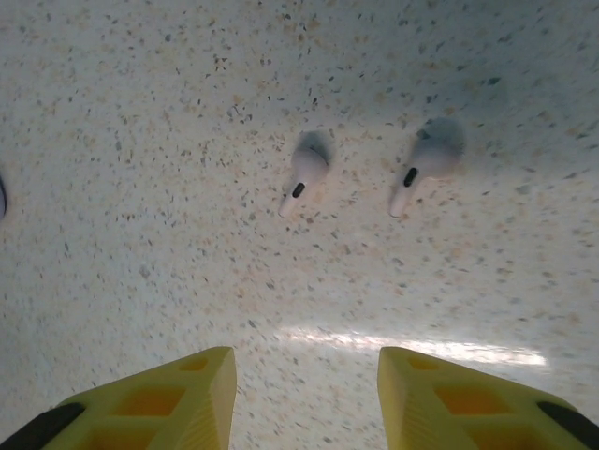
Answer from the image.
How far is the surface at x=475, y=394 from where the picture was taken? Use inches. about 2.8 inches
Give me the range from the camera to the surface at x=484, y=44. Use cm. about 12.2 centimeters
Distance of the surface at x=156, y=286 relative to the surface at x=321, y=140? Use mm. about 130 millimeters
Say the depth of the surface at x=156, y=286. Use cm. about 21.2 centimeters
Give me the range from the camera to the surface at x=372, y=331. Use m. about 0.167 meters
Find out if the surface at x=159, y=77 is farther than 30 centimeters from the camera no
